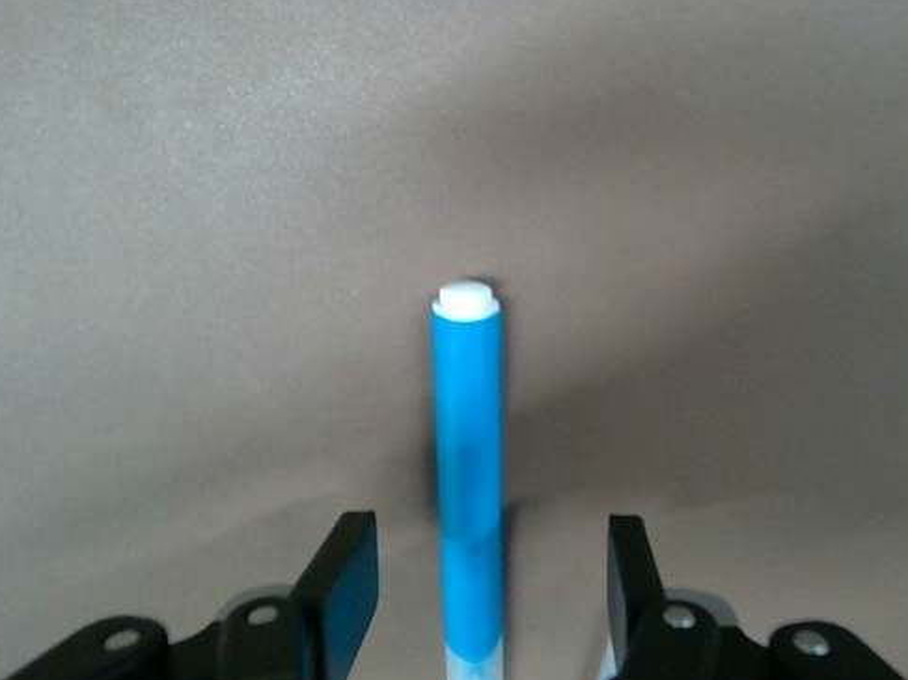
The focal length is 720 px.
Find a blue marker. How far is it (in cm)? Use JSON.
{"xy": [468, 459], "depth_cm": 17.2}
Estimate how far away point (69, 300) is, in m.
0.171
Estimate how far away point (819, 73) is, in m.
0.162
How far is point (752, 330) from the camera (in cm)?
17.7
